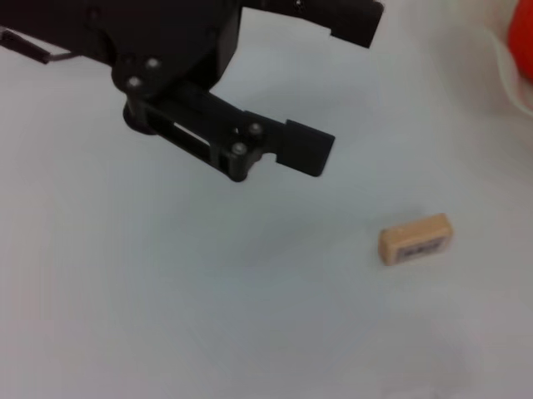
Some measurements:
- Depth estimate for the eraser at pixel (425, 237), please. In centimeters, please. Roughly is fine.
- Its depth is about 23 centimeters.
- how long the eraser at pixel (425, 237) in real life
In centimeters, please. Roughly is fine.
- That's around 3 centimeters.
